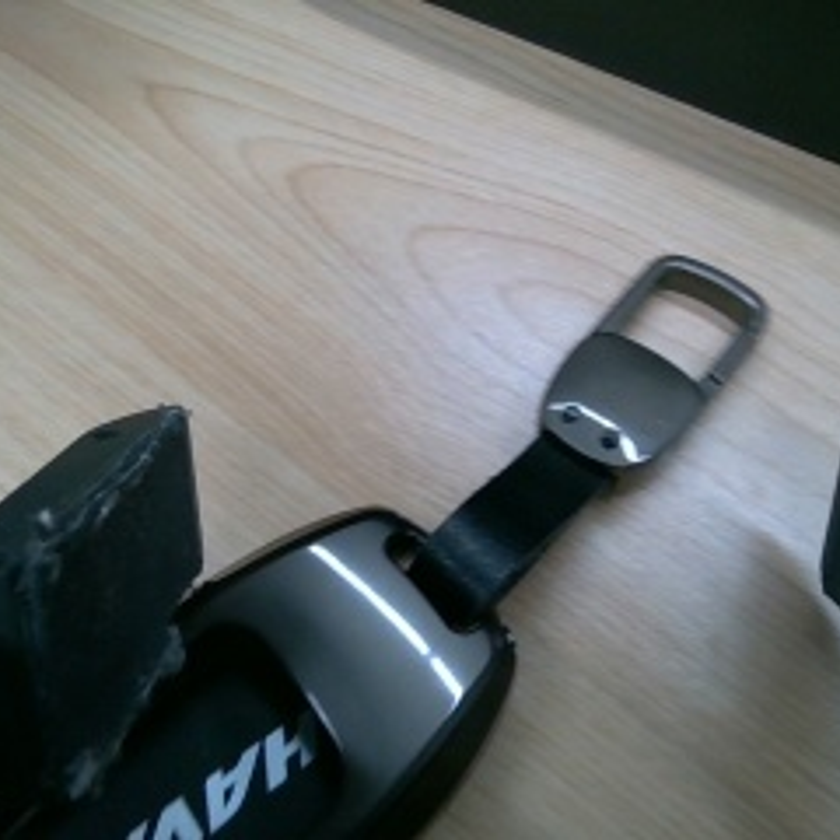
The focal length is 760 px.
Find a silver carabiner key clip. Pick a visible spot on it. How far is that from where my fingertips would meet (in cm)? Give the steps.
Where the fingertips would meet: pixel (506, 464), depth ≈ 11.2 cm
Silver carabiner key clip: pixel (621, 407), depth ≈ 11.1 cm
Ahead = object depth - fingertip depth = 11.1 - 11.2 = -0.1 cm
Right of the fingertips ≈ 1.7 cm
Down from the fingertips ≈ -0.8 cm
Total distance = √(ahead² + right² + down²) = √((-0.1)² + 1.7² + (-0.8)²) = 1.9 cm
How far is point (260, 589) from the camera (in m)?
0.087
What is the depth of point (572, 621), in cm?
10.3
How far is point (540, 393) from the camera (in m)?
0.120
